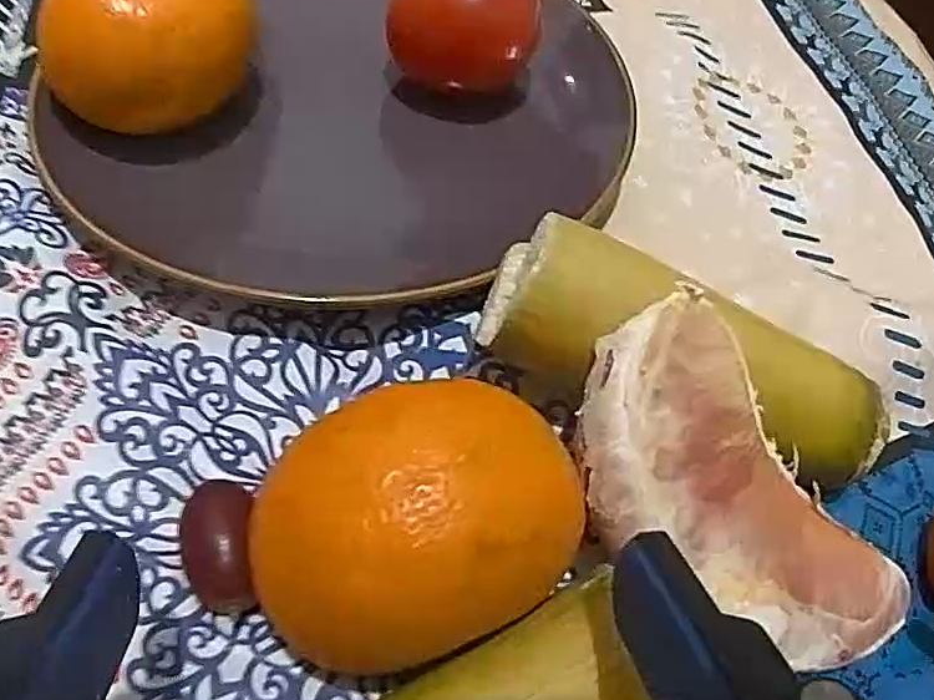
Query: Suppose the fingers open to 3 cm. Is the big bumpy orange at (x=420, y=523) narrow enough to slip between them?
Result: no
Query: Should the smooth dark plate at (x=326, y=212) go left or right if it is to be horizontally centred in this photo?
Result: right
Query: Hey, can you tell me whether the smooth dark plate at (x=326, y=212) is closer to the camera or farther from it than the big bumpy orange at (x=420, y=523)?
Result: farther
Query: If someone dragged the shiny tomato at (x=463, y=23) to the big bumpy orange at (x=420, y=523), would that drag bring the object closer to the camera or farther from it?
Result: closer
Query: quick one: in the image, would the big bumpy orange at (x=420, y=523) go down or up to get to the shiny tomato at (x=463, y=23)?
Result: up
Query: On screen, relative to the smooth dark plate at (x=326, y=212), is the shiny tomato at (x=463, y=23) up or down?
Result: up
